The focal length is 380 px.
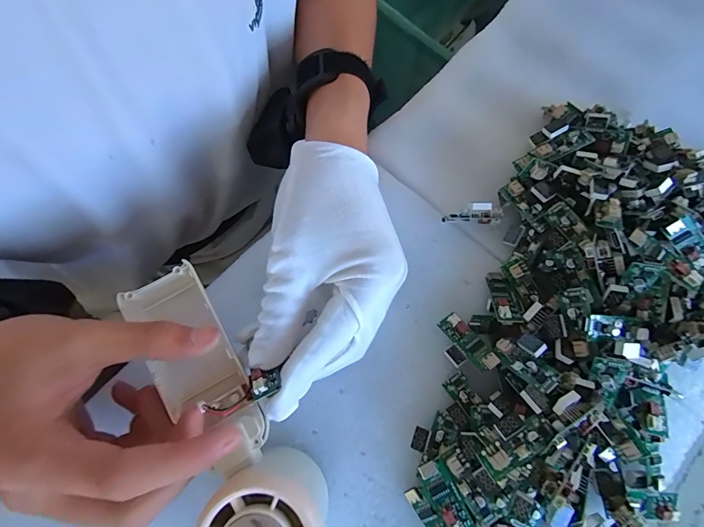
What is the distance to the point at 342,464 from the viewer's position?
0.704 ft

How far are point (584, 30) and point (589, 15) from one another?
0.69 inches

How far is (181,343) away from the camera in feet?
0.602

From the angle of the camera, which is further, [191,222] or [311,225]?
[191,222]

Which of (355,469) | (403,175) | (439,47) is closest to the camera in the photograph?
(355,469)

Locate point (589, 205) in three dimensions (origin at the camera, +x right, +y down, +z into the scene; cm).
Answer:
(14.1, -3.4, 22.5)

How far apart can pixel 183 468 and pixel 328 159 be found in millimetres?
155

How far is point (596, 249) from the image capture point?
0.205 meters

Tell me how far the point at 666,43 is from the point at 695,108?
59 millimetres

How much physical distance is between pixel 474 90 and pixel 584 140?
0.098 m

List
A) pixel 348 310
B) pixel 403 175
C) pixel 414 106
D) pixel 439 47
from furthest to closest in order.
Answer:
pixel 439 47 > pixel 414 106 > pixel 403 175 > pixel 348 310

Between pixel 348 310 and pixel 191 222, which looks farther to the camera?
pixel 191 222

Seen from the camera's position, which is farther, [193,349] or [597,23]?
[597,23]

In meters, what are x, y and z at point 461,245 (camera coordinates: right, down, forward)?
(0.073, -0.012, 0.253)

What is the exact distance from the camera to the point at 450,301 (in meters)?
0.243

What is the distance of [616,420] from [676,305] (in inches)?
2.72

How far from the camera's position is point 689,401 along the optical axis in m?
0.224

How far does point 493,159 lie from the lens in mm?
272

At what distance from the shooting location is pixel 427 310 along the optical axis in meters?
0.240

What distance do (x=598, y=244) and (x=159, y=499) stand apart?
0.246 meters

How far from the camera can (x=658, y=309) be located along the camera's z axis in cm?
20.8

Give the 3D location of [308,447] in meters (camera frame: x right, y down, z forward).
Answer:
(-0.025, 0.105, 0.217)

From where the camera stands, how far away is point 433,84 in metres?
0.303
